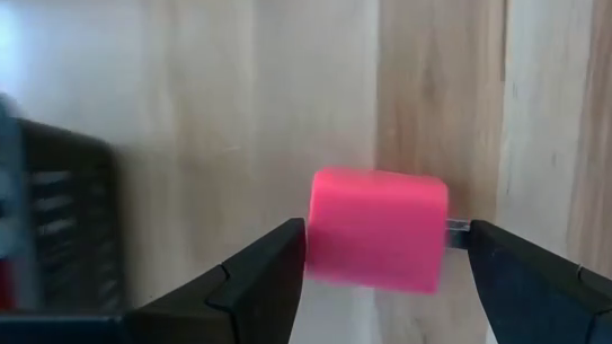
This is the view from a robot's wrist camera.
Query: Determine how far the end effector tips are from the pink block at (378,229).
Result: 11 mm
